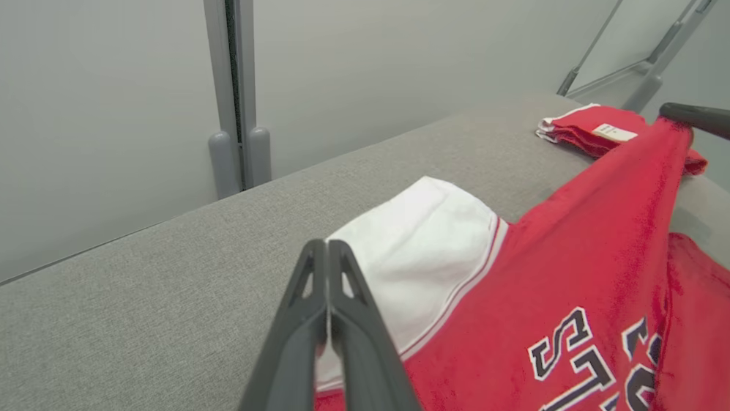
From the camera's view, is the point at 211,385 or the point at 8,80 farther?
the point at 8,80

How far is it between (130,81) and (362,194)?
1.040 feet

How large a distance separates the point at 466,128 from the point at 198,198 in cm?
45.4

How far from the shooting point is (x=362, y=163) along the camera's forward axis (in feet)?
1.32

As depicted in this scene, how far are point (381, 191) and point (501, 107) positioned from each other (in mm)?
309

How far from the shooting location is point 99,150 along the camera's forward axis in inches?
18.01

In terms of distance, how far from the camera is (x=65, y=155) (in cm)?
43.4

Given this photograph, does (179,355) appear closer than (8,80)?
Yes

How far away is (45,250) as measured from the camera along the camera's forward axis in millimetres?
495

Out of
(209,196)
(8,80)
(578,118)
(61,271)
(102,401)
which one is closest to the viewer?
(102,401)

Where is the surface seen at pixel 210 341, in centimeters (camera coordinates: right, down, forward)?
(-10.4, 9.1, 22.7)

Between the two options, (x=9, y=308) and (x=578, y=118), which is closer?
(x=9, y=308)

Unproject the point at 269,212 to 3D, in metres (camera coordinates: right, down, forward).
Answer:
(-0.088, 0.006, 0.324)

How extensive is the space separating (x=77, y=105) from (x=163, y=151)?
0.13m

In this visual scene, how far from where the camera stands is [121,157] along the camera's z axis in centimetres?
48.3

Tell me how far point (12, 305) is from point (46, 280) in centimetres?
2.6

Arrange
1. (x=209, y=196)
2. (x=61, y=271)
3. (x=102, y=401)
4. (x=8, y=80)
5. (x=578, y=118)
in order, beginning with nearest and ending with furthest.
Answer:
(x=102, y=401)
(x=61, y=271)
(x=8, y=80)
(x=578, y=118)
(x=209, y=196)

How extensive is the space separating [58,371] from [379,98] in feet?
2.04

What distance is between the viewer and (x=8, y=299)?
0.23 metres

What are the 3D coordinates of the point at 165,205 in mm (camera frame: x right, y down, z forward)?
(-338, 0, 582)

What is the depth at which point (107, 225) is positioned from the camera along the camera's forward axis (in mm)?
536

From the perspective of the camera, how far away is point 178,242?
11.18 inches

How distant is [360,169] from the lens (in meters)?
0.39
